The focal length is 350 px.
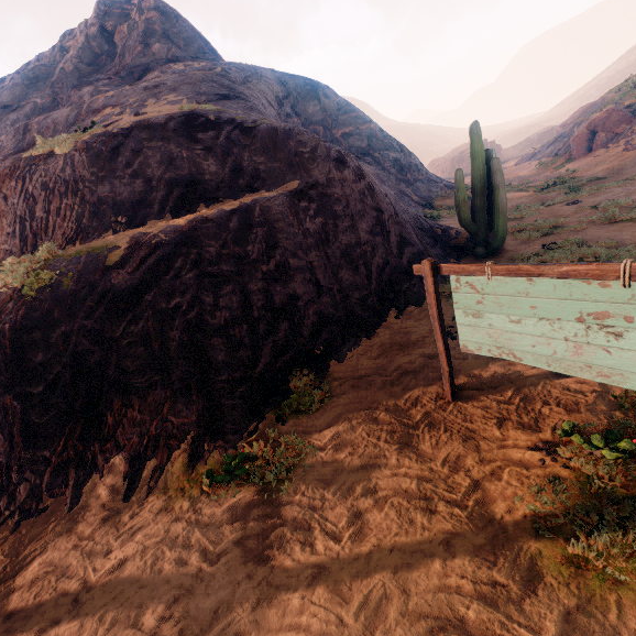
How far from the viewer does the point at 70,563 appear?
4.12 meters

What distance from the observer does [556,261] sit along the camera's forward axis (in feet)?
32.6

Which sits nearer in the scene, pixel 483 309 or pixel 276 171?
pixel 483 309

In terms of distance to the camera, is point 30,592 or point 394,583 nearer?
point 394,583

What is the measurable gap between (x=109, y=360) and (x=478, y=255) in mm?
11083

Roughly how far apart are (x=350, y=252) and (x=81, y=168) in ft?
25.4

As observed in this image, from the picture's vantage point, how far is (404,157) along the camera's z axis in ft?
90.0

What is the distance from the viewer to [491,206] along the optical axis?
12.0m

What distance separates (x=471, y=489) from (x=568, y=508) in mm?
885

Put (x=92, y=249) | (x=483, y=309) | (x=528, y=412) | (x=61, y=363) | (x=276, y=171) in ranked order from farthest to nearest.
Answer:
1. (x=276, y=171)
2. (x=92, y=249)
3. (x=61, y=363)
4. (x=528, y=412)
5. (x=483, y=309)

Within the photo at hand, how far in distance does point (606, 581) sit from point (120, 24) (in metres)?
37.9

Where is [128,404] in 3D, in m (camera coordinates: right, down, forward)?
(-3.20, 1.46, 5.77)

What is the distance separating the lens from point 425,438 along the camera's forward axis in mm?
4923

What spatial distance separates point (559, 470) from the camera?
3.94m

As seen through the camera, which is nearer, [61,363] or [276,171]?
[61,363]

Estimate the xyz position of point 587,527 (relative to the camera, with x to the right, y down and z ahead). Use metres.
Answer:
(2.50, 1.96, 3.32)

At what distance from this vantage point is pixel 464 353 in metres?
6.62

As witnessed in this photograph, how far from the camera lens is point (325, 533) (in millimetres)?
3928

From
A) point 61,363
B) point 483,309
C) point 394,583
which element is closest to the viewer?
point 394,583

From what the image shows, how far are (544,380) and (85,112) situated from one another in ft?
70.5

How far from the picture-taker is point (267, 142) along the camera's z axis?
10936 millimetres

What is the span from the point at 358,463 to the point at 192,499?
7.59 ft

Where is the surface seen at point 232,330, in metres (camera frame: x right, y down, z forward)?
(-1.65, 0.25, 6.69)
